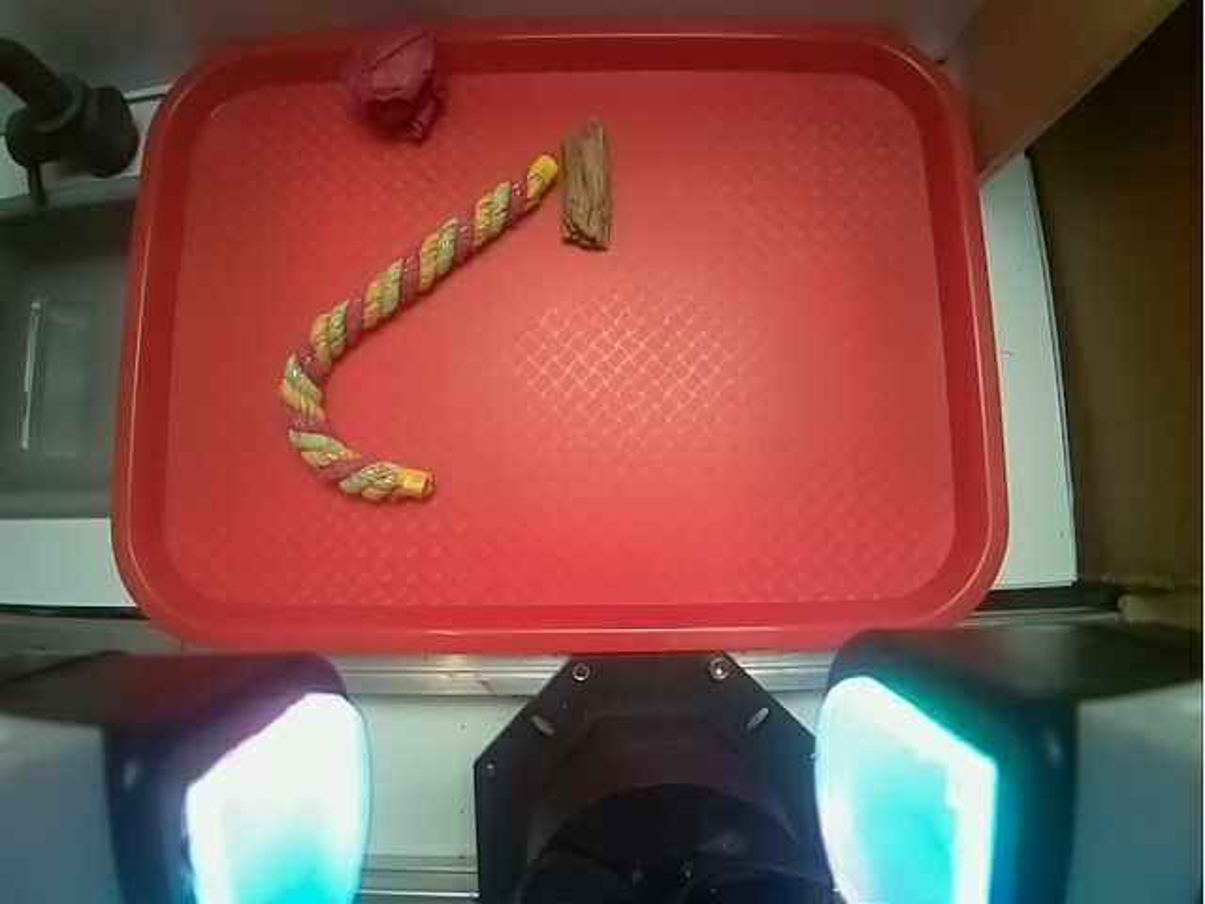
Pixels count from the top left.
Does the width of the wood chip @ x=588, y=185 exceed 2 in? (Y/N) N
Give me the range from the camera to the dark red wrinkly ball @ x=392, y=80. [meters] 0.277
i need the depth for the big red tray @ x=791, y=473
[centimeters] 28.6
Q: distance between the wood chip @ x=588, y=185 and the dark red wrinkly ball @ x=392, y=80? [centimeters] 10.2
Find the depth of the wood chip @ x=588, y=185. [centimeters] 28.7
